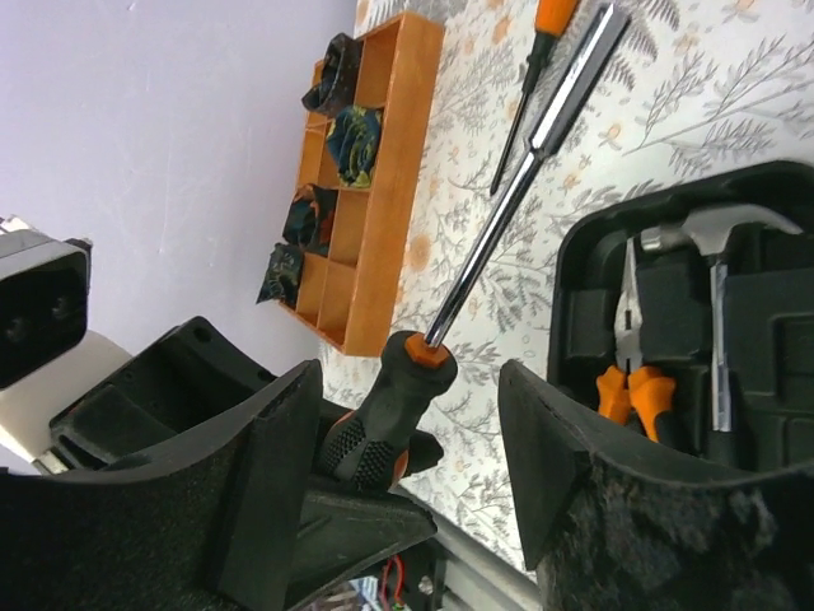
Would the hammer @ column 707, row 228 have to shift left in the image to move horizontally toward the screwdriver @ column 555, row 24?
Answer: Yes.
Suppose a robot must pull the case @ column 770, row 285, not push it, so it ends up further off-centre in the image. Which side of the case @ column 770, row 285 should the gripper hold, right or left?
Answer: Right.
Which piece, left or right, would the hammer @ column 707, row 228 land in if the picture were sliced top to bottom at a point between the hammer @ column 707, row 228 and the screwdriver @ column 555, row 24?
Answer: Right.
